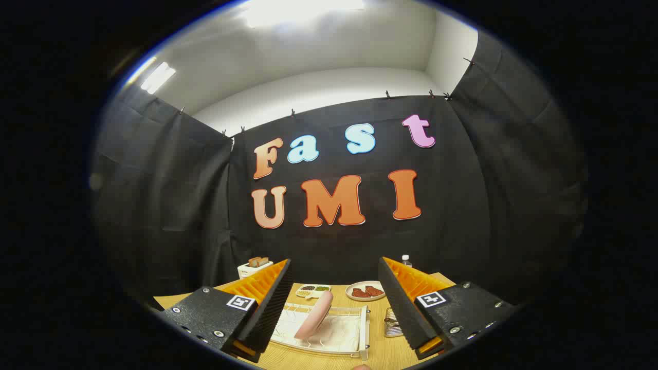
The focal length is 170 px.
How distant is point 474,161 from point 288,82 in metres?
2.148

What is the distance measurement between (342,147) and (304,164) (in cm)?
26.3

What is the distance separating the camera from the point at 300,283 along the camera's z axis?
0.828m

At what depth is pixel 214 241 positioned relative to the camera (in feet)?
2.849

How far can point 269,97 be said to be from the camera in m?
1.564

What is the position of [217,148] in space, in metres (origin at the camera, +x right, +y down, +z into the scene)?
(-0.936, -0.394, 1.078)

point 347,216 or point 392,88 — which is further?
point 392,88

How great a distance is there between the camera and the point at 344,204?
879 millimetres

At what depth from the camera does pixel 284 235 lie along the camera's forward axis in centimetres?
92.4

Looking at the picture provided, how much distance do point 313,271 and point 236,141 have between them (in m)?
1.307

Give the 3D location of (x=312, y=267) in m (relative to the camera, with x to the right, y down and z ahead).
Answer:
(-0.121, 0.484, 0.836)

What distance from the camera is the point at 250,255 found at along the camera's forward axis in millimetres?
953

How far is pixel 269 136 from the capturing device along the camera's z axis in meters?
1.159

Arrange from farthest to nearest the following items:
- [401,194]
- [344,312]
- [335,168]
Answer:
[335,168], [401,194], [344,312]

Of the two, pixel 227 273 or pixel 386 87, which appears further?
pixel 386 87

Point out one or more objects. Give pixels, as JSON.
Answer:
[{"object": "white dish rack", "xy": [329, 334]}, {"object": "bottle", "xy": [406, 261]}, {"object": "pink plate", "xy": [314, 314]}, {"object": "metal wire basket", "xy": [393, 324]}]

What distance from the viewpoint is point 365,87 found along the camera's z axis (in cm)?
134.9

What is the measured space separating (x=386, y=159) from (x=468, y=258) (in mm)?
818
